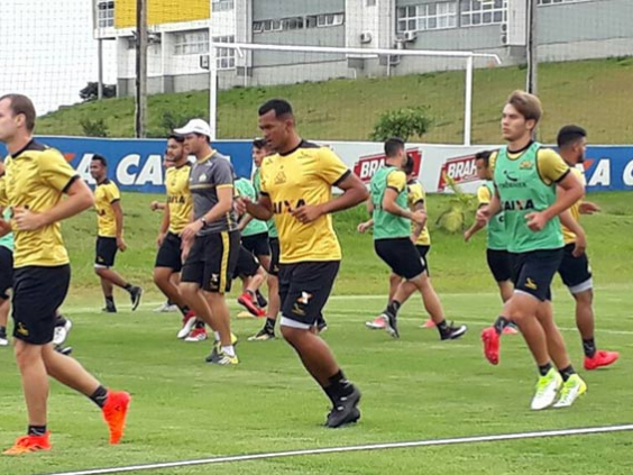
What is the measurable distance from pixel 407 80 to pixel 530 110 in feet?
205

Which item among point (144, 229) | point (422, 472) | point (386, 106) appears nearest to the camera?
point (422, 472)

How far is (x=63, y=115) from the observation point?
4576cm

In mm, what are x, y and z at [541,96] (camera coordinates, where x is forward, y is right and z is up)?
(73123, 10419, 6548)

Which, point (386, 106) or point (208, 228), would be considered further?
point (386, 106)

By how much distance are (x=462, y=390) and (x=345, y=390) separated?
2.09 m

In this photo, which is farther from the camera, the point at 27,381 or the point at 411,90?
the point at 411,90

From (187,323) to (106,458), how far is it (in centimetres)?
820

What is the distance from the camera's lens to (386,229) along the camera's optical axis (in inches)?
648

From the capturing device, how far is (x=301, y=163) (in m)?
10.3

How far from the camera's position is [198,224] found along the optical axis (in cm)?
1333

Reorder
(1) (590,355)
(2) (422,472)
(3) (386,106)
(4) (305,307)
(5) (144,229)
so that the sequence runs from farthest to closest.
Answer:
(3) (386,106) > (5) (144,229) > (1) (590,355) > (4) (305,307) > (2) (422,472)

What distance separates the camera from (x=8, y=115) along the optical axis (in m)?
9.25

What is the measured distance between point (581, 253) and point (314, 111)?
5505 cm

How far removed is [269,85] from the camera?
71.8m

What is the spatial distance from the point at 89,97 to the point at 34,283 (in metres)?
52.9

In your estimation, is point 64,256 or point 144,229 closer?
point 64,256

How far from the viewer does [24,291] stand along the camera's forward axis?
9184mm

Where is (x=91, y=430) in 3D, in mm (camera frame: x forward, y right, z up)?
(9984, -1427, -1224)

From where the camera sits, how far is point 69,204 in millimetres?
9094

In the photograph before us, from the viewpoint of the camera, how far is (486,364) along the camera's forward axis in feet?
45.1

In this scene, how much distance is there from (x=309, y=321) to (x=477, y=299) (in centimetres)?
1409

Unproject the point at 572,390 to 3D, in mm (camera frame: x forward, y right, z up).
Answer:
(10818, 1756, -1045)
